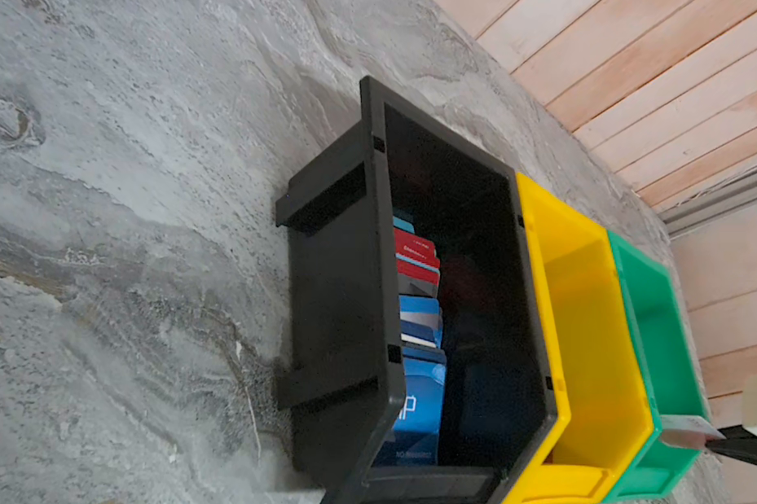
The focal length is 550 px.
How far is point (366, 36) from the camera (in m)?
0.402
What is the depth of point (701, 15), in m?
0.562
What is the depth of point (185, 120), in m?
0.269
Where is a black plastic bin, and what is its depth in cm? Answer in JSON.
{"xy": [339, 339], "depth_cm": 23.7}
